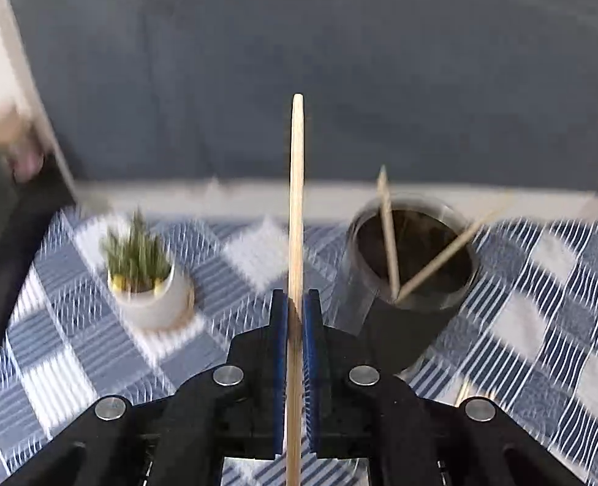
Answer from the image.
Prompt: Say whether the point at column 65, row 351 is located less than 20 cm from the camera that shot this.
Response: no

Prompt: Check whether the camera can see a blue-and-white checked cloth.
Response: yes

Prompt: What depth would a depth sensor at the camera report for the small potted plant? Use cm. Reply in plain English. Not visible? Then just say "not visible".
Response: About 32.9 cm.

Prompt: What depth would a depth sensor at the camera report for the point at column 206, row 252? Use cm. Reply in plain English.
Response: Somewhere near 44.7 cm.

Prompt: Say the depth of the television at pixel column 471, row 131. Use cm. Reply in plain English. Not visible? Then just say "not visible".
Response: not visible

